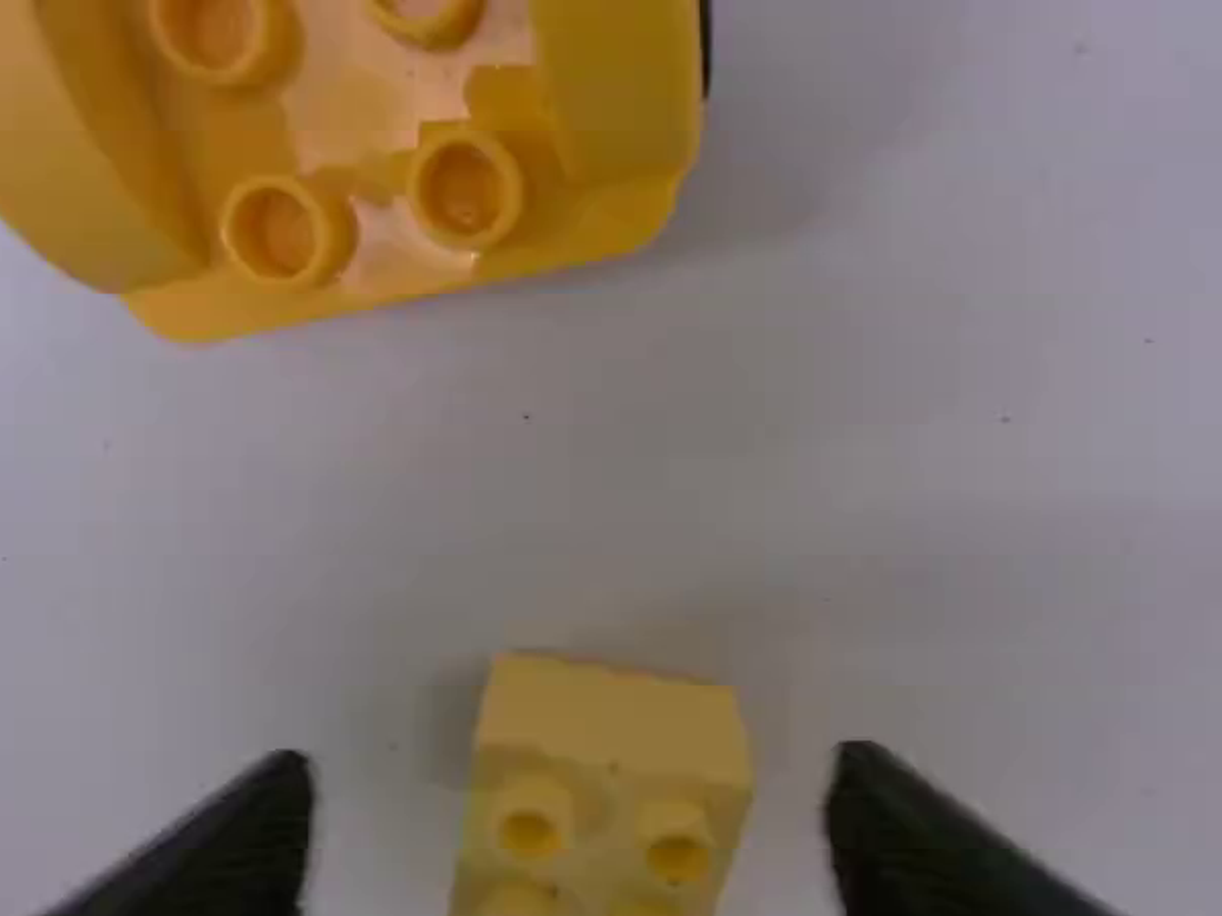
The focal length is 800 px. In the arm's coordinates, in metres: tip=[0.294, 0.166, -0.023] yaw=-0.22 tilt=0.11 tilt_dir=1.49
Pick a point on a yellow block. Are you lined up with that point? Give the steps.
Yellow block: pixel (606, 717)
Spot straight below the gripper: (577, 792)
Offset right in the picture ≈ 0.003 m
Offset up in the picture ≈ 0.009 m
Picture right, in the arm's axes = (cos(yaw), sin(yaw)) = (cos(-0.22), sin(-0.22)) = (0.976, -0.218)
Picture up, in the arm's axes = (-sin(yaw), cos(yaw)) = (0.218, 0.976)
Move = offset right * picture right + offset up * picture up = 0.003 * (0.976, -0.218) + 0.009 * (0.218, 0.976) = (0.005, 0.008) m
New position = tip + move = (0.294, 0.166) + (0.005, 0.008) = (0.299, 0.174) m
Length of the move = sqrt(0.005^2 + 0.008^2) = 0.009 m
Lined up (within 0.02 m)? 0.009 < 0.02, so yes
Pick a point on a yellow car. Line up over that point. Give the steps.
Yellow car: pixel (396, 258)
Spot straight below the gripper: (577, 792)
Offset right in the picture ≈ -0.015 m
Offset up in the picture ≈ 0.061 m
Picture right, in the arm's axes = (cos(yaw), sin(yaw)) = (cos(-0.22), sin(-0.22)) = (0.976, -0.218)
Picture up, in the arm's axes = (-sin(yaw), cos(yaw)) = (0.218, 0.976)
Move = offset right * picture right + offset up * picture up = -0.015 * (0.976, -0.218) + 0.061 * (0.218, 0.976) = (-0.001, 0.063) m
New position = tip + move = (0.294, 0.166) + (-0.001, 0.063) = (0.293, 0.229) m
Length of the move = sqrt((-0.001)^2 + 0.063^2) = 0.063 m
Lined up before the move (within 0.02 m)? 0.063 >= 0.02, so no
